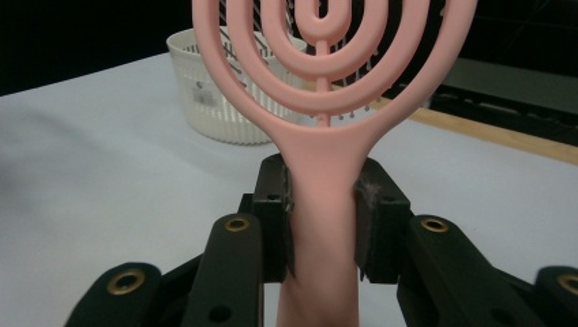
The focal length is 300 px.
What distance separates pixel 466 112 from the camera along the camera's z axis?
6.123 feet

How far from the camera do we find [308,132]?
0.238ft

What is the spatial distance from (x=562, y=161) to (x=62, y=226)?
0.543m

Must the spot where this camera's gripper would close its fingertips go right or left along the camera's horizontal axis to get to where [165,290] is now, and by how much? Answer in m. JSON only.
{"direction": "left", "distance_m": 0.034}

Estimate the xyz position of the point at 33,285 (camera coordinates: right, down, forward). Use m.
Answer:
(-0.170, 0.082, 0.197)

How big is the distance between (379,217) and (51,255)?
251 millimetres

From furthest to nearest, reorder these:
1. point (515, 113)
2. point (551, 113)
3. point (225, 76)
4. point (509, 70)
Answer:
point (515, 113) → point (551, 113) → point (509, 70) → point (225, 76)

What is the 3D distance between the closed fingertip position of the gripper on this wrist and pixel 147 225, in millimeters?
184

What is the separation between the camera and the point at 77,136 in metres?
0.347

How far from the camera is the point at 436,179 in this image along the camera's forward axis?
302 mm

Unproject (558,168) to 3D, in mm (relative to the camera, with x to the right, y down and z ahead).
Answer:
(296, 6, 323)

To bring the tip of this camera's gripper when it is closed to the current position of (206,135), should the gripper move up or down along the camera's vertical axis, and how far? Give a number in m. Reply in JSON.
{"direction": "up", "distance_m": 0.039}

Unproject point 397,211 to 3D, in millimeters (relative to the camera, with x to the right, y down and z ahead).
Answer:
(25, 11, 69)

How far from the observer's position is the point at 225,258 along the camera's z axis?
0.191 feet

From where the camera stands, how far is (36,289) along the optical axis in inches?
7.66

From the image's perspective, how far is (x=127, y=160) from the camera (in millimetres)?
312

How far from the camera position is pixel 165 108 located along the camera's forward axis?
415mm

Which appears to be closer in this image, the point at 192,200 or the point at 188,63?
the point at 192,200

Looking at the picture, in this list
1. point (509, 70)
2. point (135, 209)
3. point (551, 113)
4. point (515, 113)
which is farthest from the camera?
point (515, 113)

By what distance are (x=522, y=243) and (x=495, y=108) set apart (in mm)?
2077

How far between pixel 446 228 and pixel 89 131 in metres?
0.405

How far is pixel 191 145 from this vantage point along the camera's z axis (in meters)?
0.340

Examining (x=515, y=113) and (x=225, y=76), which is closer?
(x=225, y=76)

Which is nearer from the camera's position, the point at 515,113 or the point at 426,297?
the point at 426,297

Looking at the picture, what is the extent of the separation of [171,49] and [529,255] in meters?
0.371

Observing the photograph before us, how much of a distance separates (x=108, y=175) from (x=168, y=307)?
277 mm

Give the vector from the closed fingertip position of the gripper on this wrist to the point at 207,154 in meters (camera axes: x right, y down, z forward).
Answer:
(-0.097, -0.016, 0.214)
